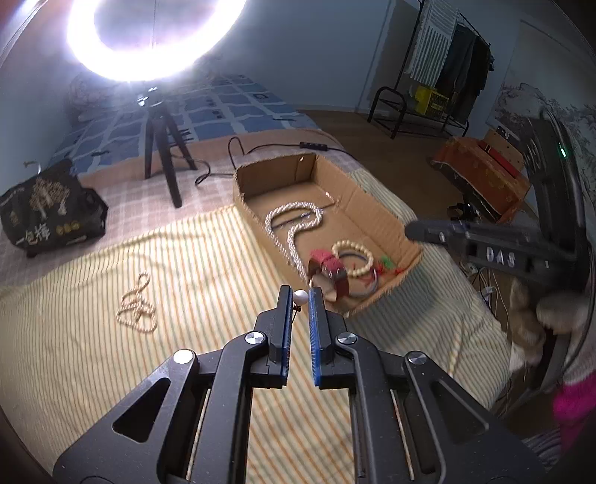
How far off is the surface at (292, 267) from whoever took this picture?
1: 0.02 m
2: 0.11 m
3: 0.05 m
4: 0.23 m
4
For this image, determine the depth of the surface at (400, 158).
1: 1.43 m
2: 2.20 m
3: 0.93 m
1
Tell me if the surface at (325, 368) is beyond 0.04 m from the camera.
1: No
2: Yes
2
Guess how far the surface at (314, 149) is from the lens.
1: 0.54 m
2: 1.08 m
3: 1.52 m
4: 0.76 m
1
Tell me the distance between the surface at (400, 158) and the surface at (292, 267).
1: 1.51 m
2: 0.84 m
1
Distance from camera: which is greater, the surface at (462, 189) or the surface at (295, 96)?
1: the surface at (462, 189)
2: the surface at (295, 96)
2
Based on this photo, what's the distance between the surface at (295, 96) and the surface at (314, 149)?
1: 1.43 m
2: 0.48 m
3: 0.83 m
4: 0.28 m
1
How much distance separates the camera from the surface at (368, 50)?
1: 2.20 m
2: 1.46 m
2
